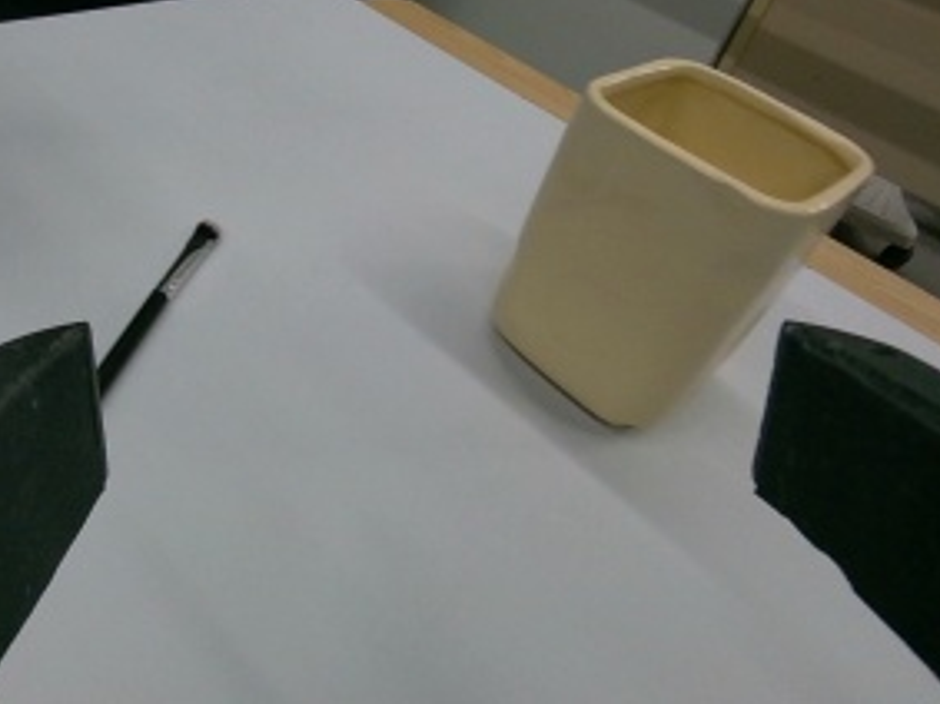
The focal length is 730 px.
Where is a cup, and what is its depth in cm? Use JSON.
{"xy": [702, 180], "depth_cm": 20.8}
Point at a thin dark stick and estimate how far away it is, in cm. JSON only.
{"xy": [204, 237], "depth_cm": 30.8}
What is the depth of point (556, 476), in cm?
25.4
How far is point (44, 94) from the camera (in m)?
0.366
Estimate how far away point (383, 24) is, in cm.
52.2
